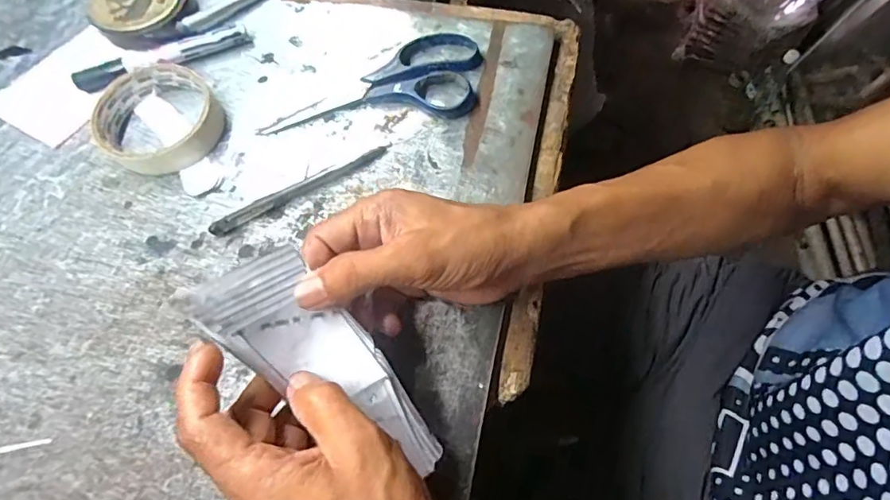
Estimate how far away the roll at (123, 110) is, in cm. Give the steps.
Edge pixels: (91, 119), (226, 119)
True span ≈ 10.3 cm
Span in the image = 226 − 91 = 135 px
Focal length ≈ 520 px
Depth = focal length × true span ÷ span in the image = 520 × 10.3 ÷ 135 = 39.7 cm
